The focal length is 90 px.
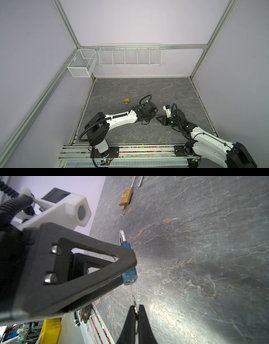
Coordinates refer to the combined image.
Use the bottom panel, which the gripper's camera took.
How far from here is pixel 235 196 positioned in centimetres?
12.9

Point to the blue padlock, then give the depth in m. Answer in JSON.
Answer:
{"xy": [130, 276], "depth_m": 0.092}

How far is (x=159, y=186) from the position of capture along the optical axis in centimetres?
24.1

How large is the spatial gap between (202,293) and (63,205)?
8.37 inches

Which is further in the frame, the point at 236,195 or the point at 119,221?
the point at 119,221

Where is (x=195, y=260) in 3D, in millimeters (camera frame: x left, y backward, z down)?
(-93, -148, 5)

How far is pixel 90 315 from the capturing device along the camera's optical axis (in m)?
0.37

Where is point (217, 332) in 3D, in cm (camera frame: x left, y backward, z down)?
(-9.9, -11.5, 8.6)

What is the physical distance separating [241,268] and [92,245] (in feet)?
0.55

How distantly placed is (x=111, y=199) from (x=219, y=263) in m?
0.50

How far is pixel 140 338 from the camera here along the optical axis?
0.194 feet

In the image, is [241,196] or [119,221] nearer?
[241,196]

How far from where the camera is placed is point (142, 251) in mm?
236

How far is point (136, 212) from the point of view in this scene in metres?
0.29

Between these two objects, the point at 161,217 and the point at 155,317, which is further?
the point at 161,217

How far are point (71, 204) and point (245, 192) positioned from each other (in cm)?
22.5

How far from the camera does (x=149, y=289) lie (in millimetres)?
197

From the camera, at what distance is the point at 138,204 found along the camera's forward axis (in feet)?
0.96
